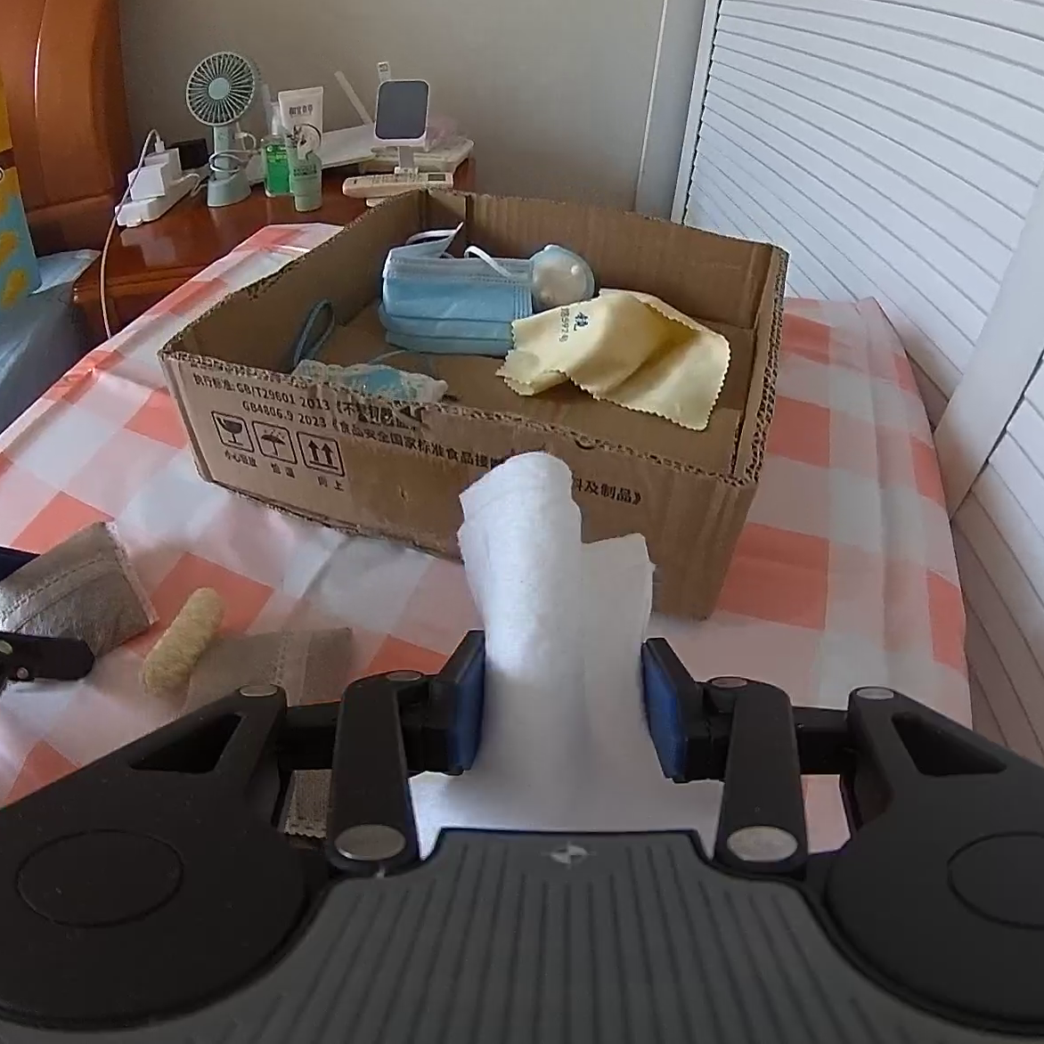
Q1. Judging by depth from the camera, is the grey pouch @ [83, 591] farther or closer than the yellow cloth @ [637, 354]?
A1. closer

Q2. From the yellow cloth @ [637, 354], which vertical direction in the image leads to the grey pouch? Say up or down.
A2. down

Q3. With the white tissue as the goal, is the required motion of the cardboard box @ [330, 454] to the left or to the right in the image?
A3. right

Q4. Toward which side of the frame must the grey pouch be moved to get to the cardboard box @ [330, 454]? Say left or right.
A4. right

